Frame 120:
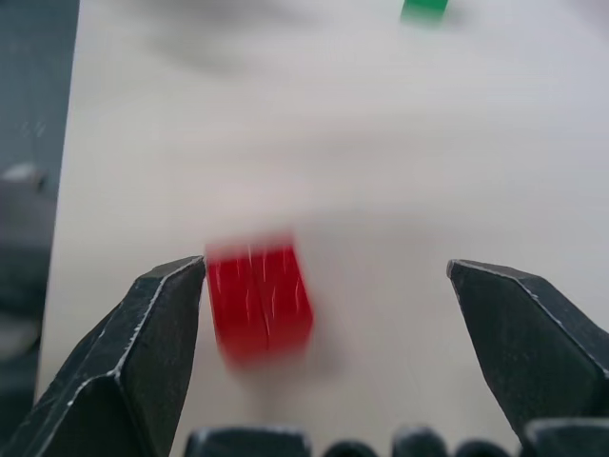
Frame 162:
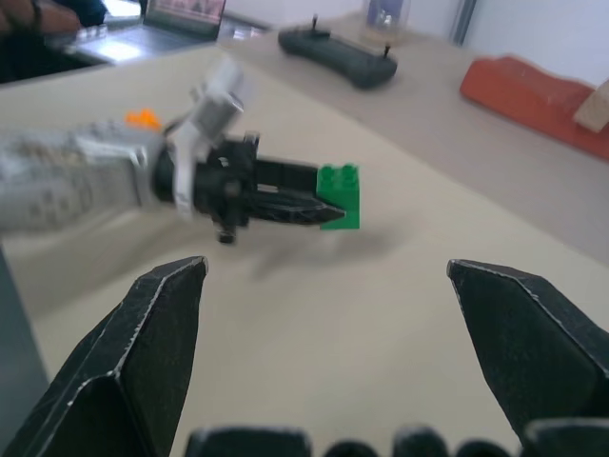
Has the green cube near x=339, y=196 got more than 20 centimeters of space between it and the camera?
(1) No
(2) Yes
2
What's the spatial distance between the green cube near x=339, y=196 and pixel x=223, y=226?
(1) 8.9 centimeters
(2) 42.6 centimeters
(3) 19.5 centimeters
1
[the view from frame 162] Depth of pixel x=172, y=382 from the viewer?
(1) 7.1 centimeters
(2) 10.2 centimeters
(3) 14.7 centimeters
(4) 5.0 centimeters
1
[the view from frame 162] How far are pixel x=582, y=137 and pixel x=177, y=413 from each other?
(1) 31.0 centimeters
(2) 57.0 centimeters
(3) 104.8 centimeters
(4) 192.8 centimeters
2
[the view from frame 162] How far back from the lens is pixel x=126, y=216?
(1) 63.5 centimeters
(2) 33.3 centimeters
2
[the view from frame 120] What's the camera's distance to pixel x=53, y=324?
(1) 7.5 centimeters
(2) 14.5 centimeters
2
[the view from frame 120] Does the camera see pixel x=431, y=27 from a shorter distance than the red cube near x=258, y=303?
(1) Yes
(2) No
2
